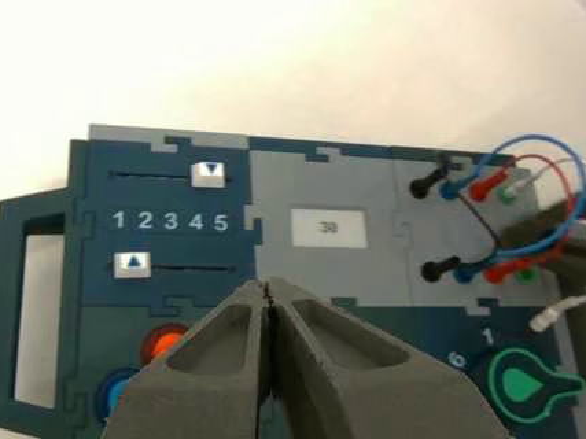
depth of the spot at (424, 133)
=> 53.0 cm
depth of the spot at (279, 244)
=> 35.8 cm
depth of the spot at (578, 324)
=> 41.3 cm
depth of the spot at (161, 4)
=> 48.7 cm
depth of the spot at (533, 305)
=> 40.3 cm
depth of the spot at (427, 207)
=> 40.2 cm
